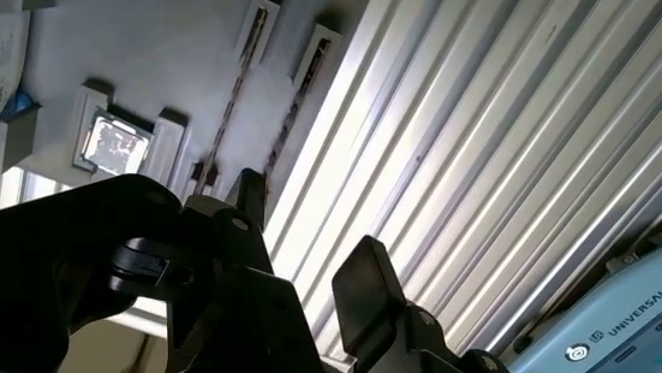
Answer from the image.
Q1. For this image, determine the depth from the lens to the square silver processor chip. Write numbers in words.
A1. Twenty-nine centimetres

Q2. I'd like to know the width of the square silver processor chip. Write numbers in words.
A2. Four centimetres

